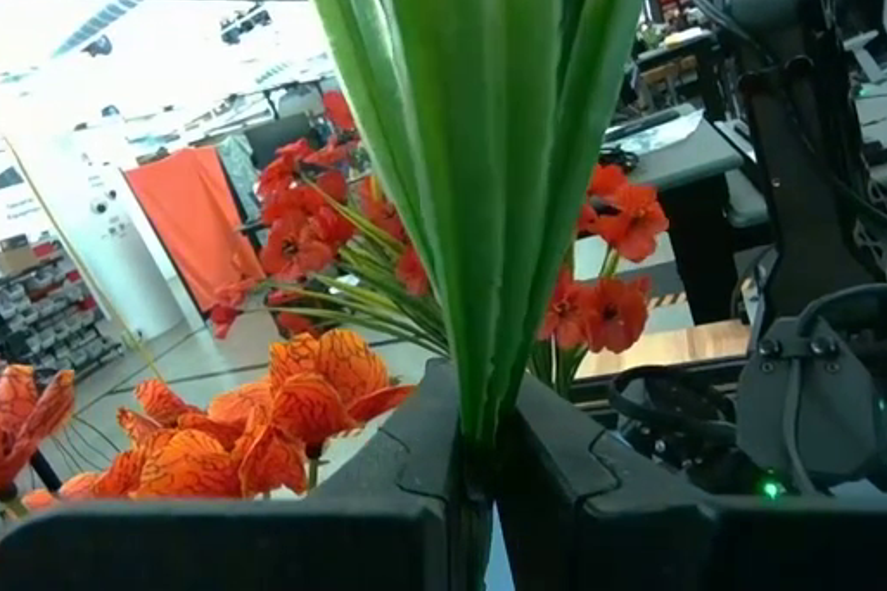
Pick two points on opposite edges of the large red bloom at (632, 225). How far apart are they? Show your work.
True size ~ 3.4 cm
Edges: (617, 248), (655, 193)
Size in pixels = sqrt((655 - 617)**2 + (248 - 193)**2) = 67 px
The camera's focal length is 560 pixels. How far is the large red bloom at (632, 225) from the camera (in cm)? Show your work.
Distance = focal length * true size / size in pixels = 560 * 3.4 / 67 = 28.4 cm
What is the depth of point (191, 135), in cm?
483.5
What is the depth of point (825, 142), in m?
0.308
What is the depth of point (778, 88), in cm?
30.7
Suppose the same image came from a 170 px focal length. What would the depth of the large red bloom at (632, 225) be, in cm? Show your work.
Distance = focal length * true size / size in pixels = 170 * 3.4 / 67 = 8.6 cm
